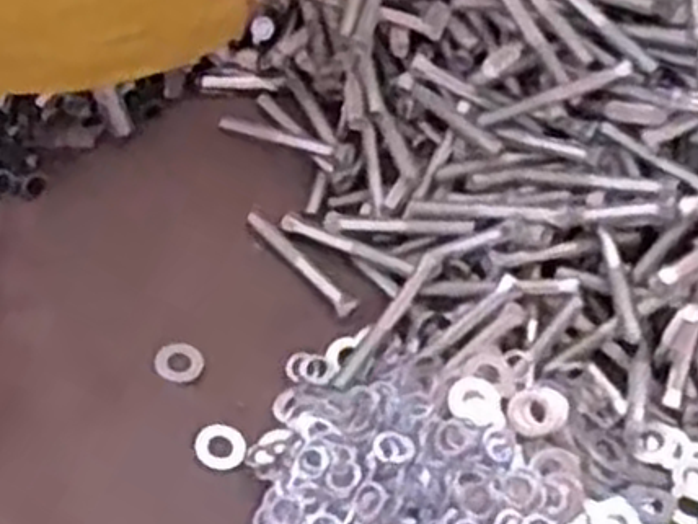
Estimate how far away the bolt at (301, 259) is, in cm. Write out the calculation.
Edges: (250, 212), (351, 312)
True size: about 5.2 cm
Size in the image = sqrt((351 - 250)^2 + (312 - 212)^2) = 142 px
Focal length: about 1150 px
Distance = focal length * true size / size in the image = 1150 * 5.2 / 142 = 42.1 cm
